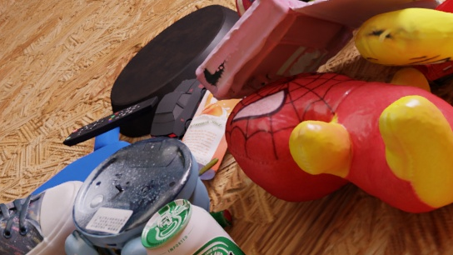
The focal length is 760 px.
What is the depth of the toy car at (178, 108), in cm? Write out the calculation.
Edge pixels: (191, 79), (161, 136)
Real size across the line of sight ≈ 7.0 cm
Size in the image = √((191 - 161)² + (136 - 79)²) = 64 px
Depth = focal length · real size / size in the image = 760 · 7.0 / 64 = 83.1 cm
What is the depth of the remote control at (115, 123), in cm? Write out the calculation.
Edge pixels: (62, 142), (157, 102)
Real size across the line of sight ≈ 12.1 cm
Size in the image = √((157 - 62)² + (142 - 102)²) = 103 px
Depth = focal length · real size / size in the image = 760 · 12.1 / 103 = 89.3 cm
